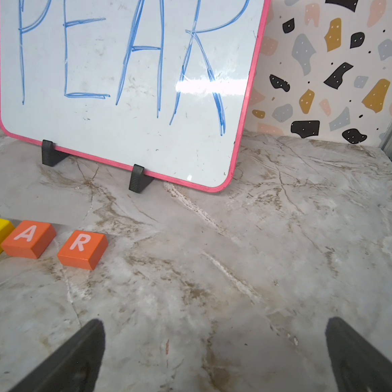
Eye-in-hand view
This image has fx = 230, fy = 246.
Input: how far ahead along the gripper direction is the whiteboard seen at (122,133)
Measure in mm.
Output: 226
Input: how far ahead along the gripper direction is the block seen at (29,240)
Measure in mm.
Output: 108
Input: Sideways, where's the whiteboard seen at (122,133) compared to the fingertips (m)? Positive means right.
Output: -0.120
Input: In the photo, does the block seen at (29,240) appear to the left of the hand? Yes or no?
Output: yes
